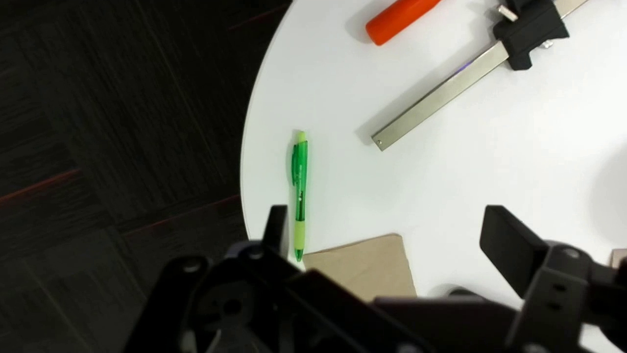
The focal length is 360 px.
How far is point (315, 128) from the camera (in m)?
0.335
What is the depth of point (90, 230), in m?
1.121
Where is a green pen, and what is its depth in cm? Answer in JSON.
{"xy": [299, 155], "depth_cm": 33.8}
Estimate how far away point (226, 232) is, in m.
1.113
